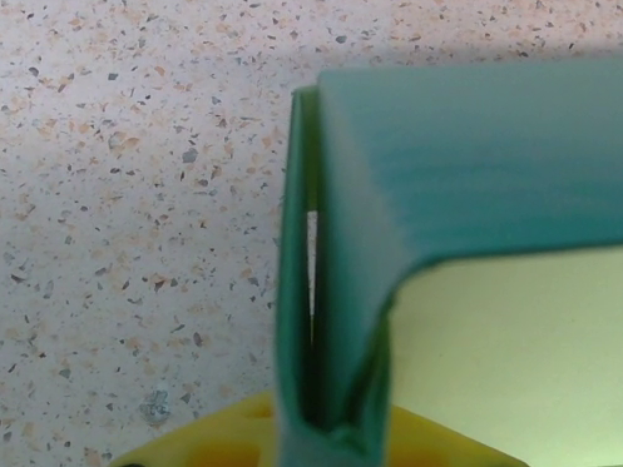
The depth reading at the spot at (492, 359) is 9 cm.
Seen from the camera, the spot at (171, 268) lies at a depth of 13 cm.
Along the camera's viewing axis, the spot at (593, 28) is 16 cm out.
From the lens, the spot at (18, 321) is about 13 cm away.
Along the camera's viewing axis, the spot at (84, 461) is 12 cm out.
